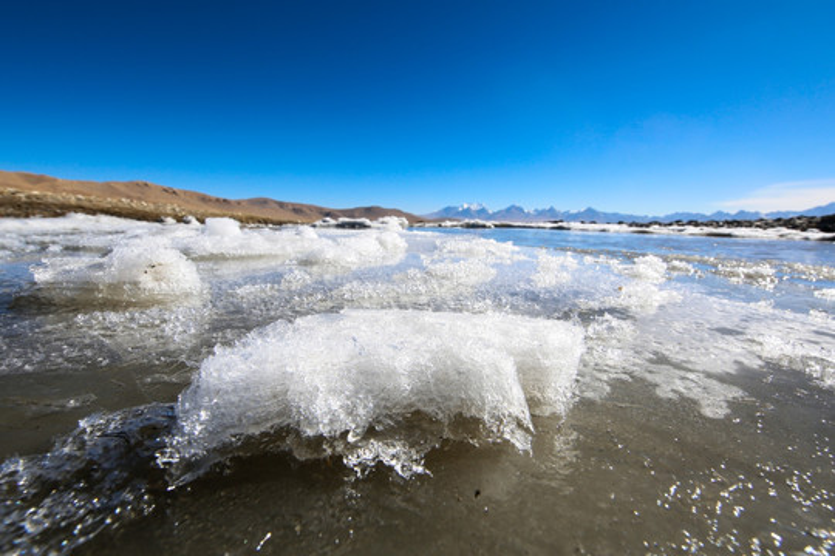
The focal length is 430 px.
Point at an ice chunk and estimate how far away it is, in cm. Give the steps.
Pixel: (381, 382)
Edge pixels: (180, 400), (575, 366)
Span in the image = sqrt((575 - 180)**2 + (400 - 366)**2) = 396 px
Actual span ~ 38.0 cm
Depth = focal length * actual span / span in the image = 430 * 38.0 / 396 = 41.3 cm
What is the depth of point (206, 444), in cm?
35.4
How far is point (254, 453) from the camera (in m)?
0.36
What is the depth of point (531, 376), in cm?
47.2
